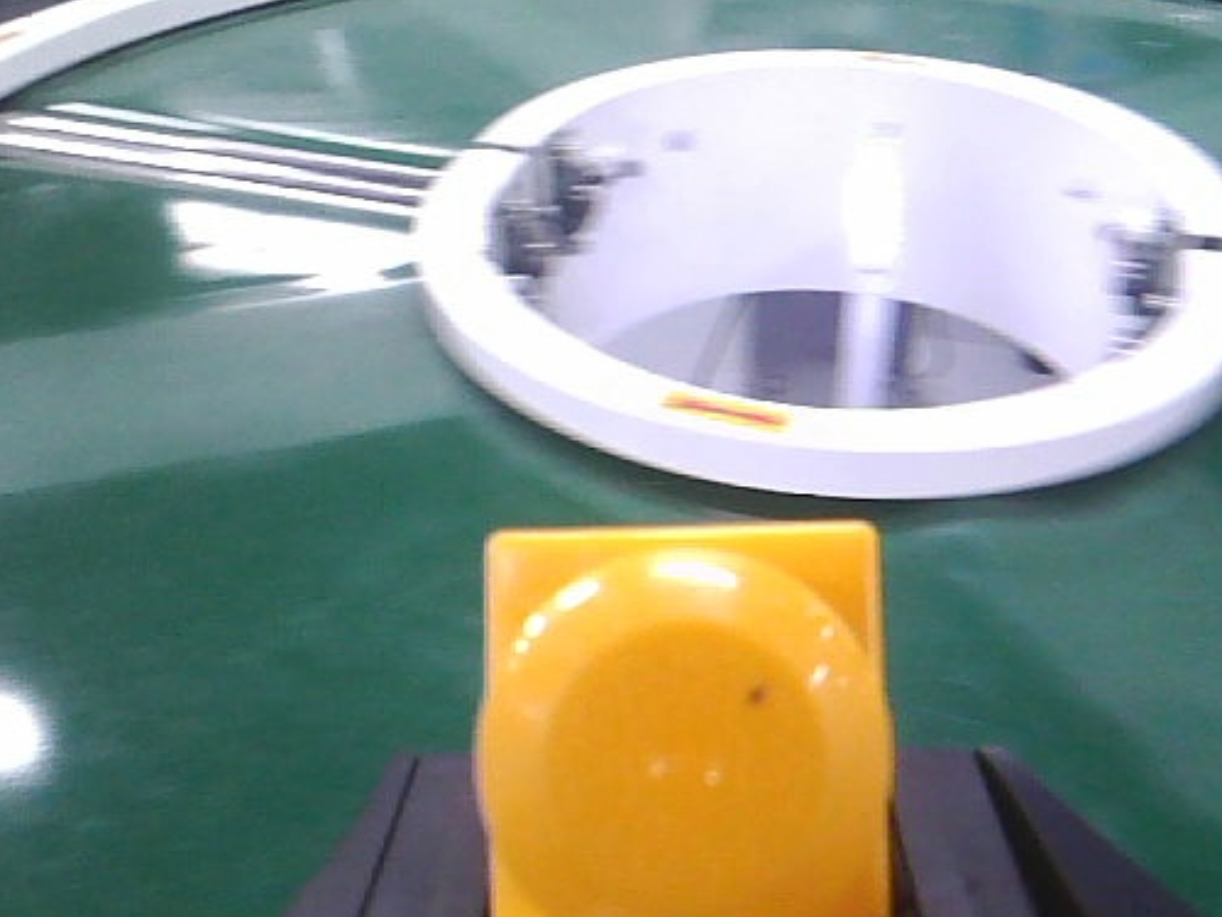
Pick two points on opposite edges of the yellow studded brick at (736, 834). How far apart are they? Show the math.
Real size ≈ 3.3 cm
Opposite edges: (488, 836), (893, 833)
Size in the image = √((893 − 488)² + (836 − 833)²) = 405 px
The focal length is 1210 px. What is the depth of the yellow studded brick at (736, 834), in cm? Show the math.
Depth = focal length × real size ÷ size in the image = 1210 × 3.3 ÷ 405 = 9.9 cm
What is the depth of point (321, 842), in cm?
49.1
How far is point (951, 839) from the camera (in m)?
0.104
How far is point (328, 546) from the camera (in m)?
0.637
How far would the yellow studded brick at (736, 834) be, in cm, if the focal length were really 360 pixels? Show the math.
Depth = focal length × real size ÷ size in the image = 360 × 3.3 ÷ 405 = 2.9 cm
